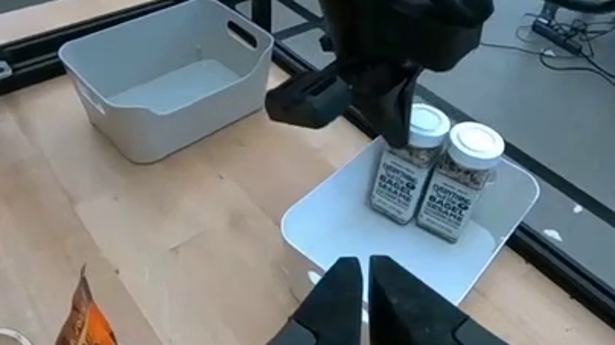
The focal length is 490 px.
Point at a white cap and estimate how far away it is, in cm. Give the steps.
Location: (475, 149)
Edge pixels: (450, 142), (503, 150)
Span in the image = √((503 − 450)² + (150 − 142)²) = 54 px
True span ≈ 4.3 cm
Distance from the camera = focal length × true span ÷ span in the image = 490 × 4.3 ÷ 54 = 39.0 cm
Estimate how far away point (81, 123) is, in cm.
54.5
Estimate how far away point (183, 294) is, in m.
0.41
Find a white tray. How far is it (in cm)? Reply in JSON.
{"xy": [334, 227], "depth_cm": 46.0}
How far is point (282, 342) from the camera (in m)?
0.07
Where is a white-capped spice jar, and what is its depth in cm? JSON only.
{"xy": [462, 177], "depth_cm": 40.6}
